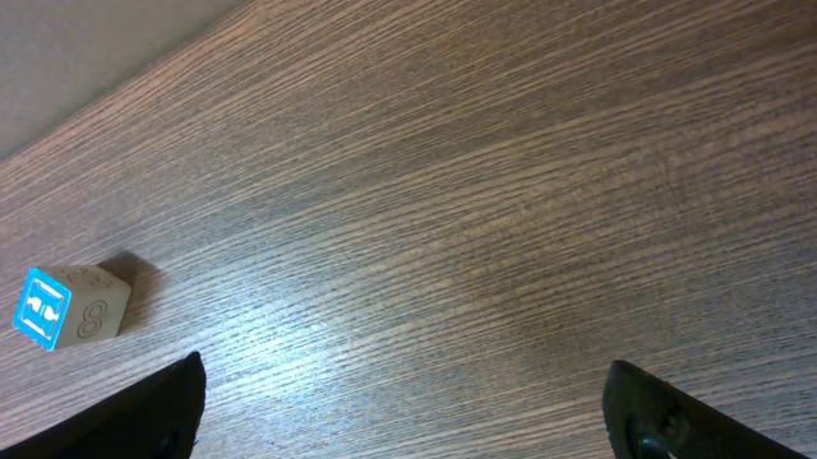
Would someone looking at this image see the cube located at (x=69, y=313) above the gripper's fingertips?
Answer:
Yes.
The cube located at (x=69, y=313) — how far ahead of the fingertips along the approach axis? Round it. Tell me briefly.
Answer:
Looks like 3 inches.
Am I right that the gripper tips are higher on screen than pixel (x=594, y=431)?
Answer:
Yes.
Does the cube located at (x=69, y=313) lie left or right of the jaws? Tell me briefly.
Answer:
Left, no doubt.
